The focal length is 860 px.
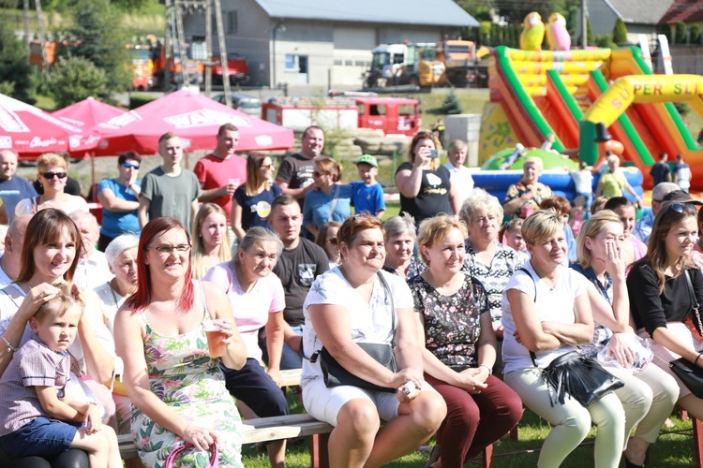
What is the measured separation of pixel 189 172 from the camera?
7453mm

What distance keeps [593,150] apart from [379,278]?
12.0 m

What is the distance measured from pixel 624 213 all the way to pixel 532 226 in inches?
72.6

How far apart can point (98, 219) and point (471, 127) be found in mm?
21546

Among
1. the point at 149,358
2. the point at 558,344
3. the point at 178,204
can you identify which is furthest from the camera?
the point at 178,204

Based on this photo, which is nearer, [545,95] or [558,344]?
[558,344]

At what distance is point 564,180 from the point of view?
1289 centimetres

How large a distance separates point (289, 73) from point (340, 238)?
4299 centimetres

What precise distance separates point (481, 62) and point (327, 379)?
42.4 metres

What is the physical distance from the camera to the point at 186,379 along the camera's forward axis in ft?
12.3

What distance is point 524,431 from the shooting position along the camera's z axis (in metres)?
5.39

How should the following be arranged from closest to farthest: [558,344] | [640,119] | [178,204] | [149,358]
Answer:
[149,358] → [558,344] → [178,204] → [640,119]

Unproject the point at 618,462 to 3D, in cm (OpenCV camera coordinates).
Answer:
(134, 115, 434)

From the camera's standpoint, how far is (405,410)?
392cm

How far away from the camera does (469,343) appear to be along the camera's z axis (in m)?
4.49

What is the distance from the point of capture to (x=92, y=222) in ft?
16.5

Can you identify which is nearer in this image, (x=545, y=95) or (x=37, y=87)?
(x=545, y=95)

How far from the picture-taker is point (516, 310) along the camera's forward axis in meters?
4.45

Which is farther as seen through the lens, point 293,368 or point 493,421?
point 293,368

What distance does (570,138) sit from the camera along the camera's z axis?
19.3m

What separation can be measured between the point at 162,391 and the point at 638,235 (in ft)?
15.3

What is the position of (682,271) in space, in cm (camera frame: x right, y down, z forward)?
(188, 22, 491)

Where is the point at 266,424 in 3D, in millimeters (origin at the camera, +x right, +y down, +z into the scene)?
(-409, 919, 4160)
